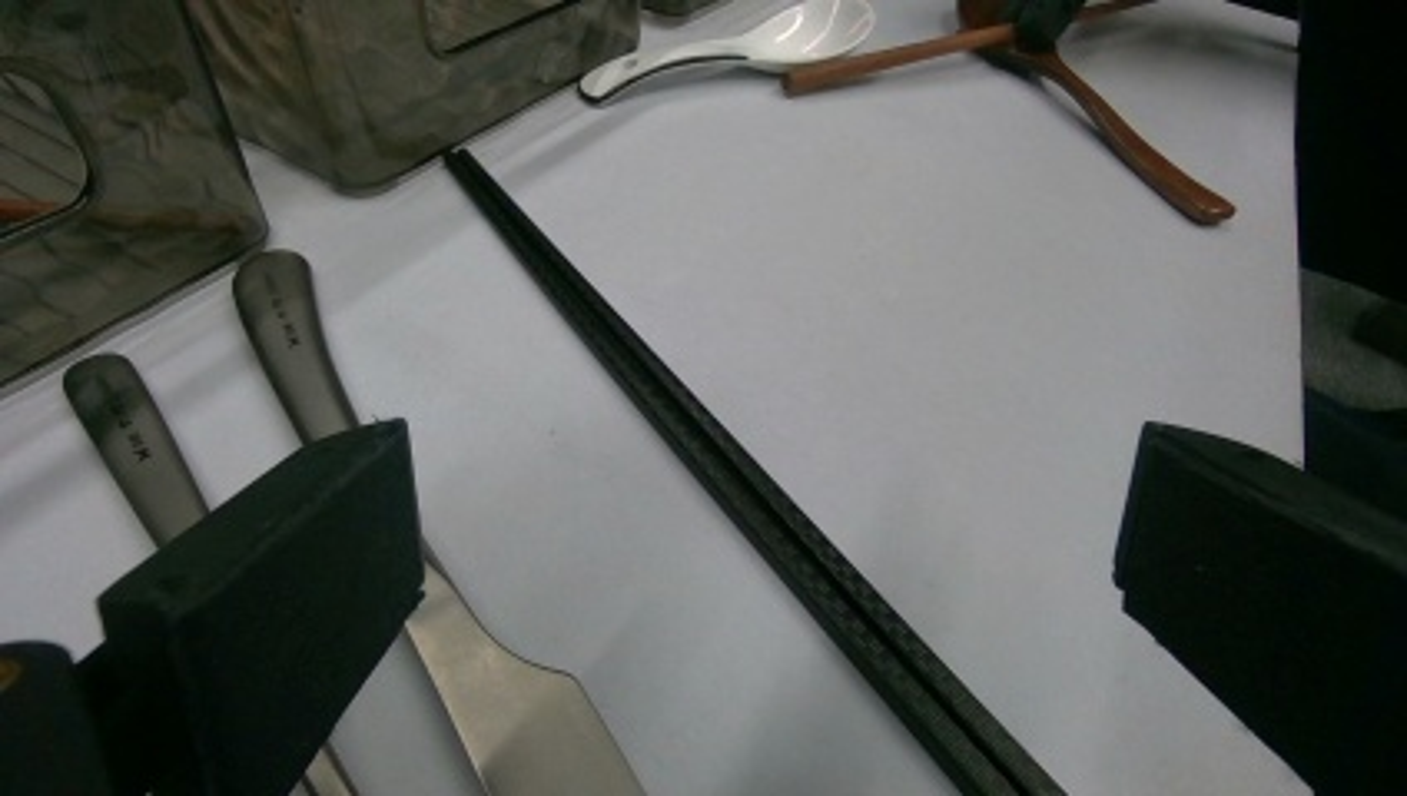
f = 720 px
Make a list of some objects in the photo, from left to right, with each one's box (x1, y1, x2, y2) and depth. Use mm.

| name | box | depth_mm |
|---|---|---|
| transparent gray plastic box | [0, 0, 269, 391] | 156 |
| brown wooden spoon | [0, 196, 249, 232] | 174 |
| silver metal knife | [63, 355, 355, 796] | 154 |
| transparent gray plastic box | [189, 0, 640, 196] | 195 |
| silver metal knife | [232, 252, 644, 796] | 122 |
| black chopstick | [445, 149, 1062, 796] | 134 |
| brown wooden spoon | [783, 0, 1151, 96] | 292 |

